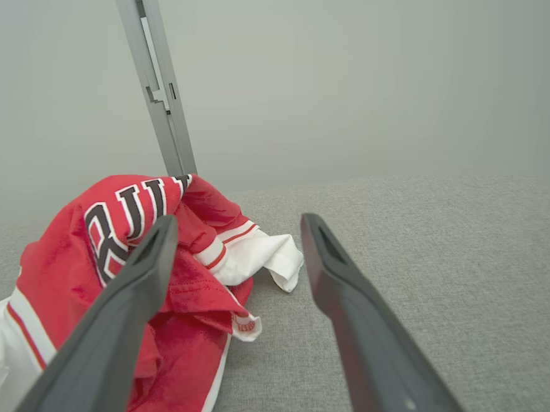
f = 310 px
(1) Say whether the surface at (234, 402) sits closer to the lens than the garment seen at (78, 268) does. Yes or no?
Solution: no
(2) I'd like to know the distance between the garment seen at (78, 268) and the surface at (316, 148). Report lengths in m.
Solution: 0.649 m
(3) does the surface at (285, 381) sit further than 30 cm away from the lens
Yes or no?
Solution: no
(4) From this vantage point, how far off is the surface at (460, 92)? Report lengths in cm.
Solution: 70.3 cm
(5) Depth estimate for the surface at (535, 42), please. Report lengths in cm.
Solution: 66.6 cm
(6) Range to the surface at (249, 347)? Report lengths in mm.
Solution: 226 mm
